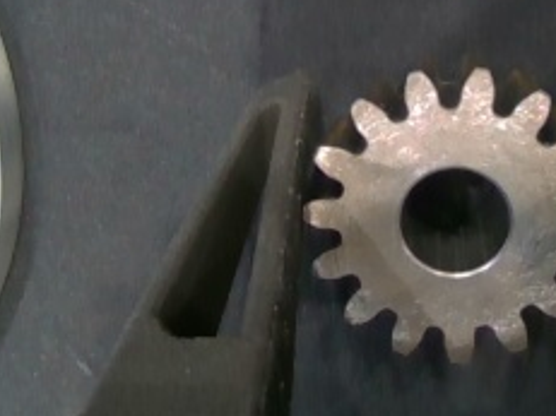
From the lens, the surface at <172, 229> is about 14.3 centimetres away.
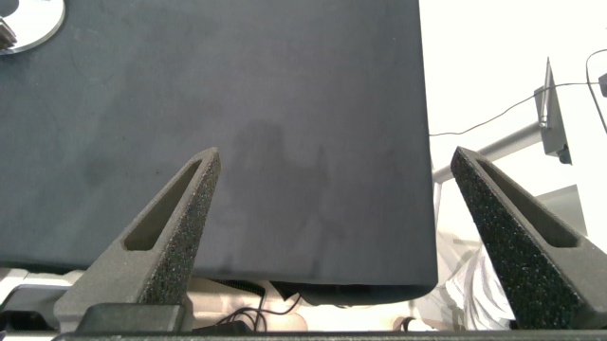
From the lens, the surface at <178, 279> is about 8.6 centimetres away.
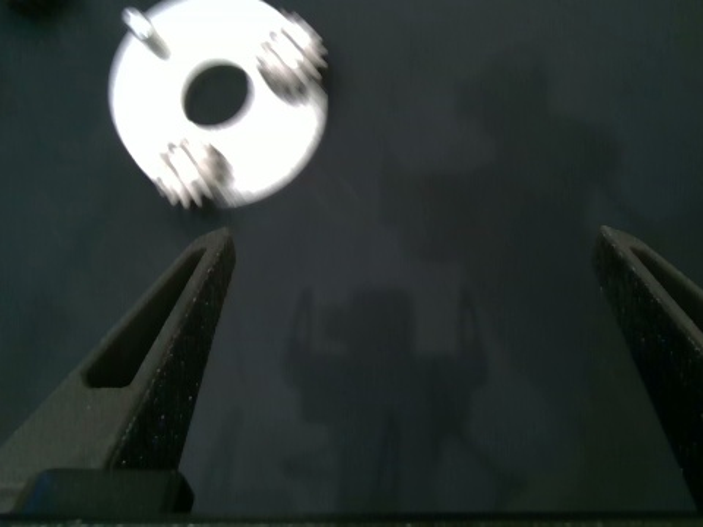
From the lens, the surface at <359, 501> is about 30.6 centimetres away.
